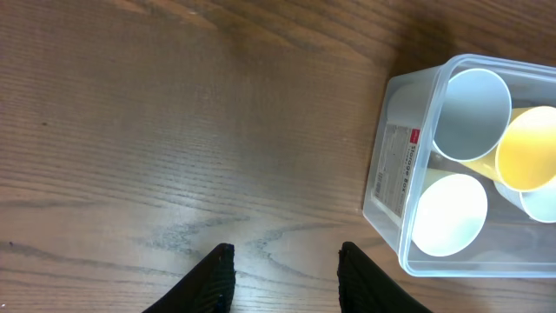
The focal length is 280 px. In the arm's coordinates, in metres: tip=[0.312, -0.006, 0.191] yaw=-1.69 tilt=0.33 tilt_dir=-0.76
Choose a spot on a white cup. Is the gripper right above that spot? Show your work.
White cup: pixel (450, 216)
Spot straight below the gripper: (239, 152)
Error right in the picture ≈ 0.179 m
Error up in the picture ≈ -0.044 m
Picture right, in the arm's axes = (cos(yaw), sin(yaw)) = (cos(-1.69), sin(-1.69)) = (-0.119, -0.993)
Picture up, in the arm's axes = (-sin(yaw), cos(yaw)) = (0.993, -0.119)
Move = error right × picture right + error up × picture up = 0.179 × (-0.119, -0.993) + (-0.044) × (0.993, -0.119) = (-0.065, -0.173) m
New position = tip + move = (0.312, -0.006) + (-0.065, -0.173) = (0.247, -0.179) m
Length of the move = √((-0.065)² + (-0.173)²) = 0.185 m
Lined up (within 0.02 m)? 0.185 ≥ 0.02, so no
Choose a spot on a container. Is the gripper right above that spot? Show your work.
Container: pixel (510, 251)
Spot straight below the gripper: (239, 152)
Error right in the picture ≈ 0.373 m
Error up in the picture ≈ -0.148 m
Picture right, in the arm's axes = (cos(yaw), sin(yaw)) = (cos(-1.69), sin(-1.69)) = (-0.119, -0.993)
Picture up, in the arm's axes = (-sin(yaw), cos(yaw)) = (0.993, -0.119)
Move = error right × picture right + error up × picture up = 0.373 × (-0.119, -0.993) + (-0.148) × (0.993, -0.119) = (-0.191, -0.353) m
New position = tip + move = (0.312, -0.006) + (-0.191, -0.353) = (0.121, -0.359) m
Length of the move = √((-0.191)² + (-0.353)²) = 0.401 m
Lined up (within 0.02 m)? 0.401 ≥ 0.02, so no
